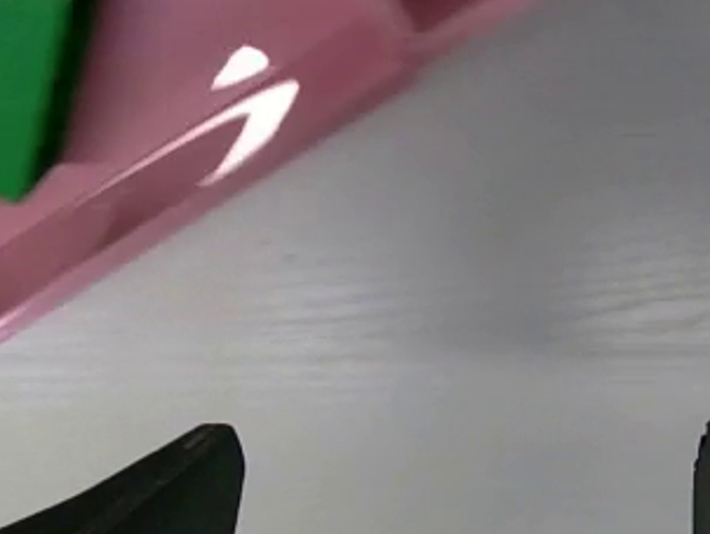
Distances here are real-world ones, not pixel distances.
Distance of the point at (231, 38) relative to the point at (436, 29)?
About 0.085 metres.
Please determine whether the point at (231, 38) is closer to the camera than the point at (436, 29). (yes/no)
No.
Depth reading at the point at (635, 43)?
Looks like 0.231 metres.
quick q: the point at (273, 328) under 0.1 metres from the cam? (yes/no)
No.
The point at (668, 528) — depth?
About 0.289 metres from the camera.
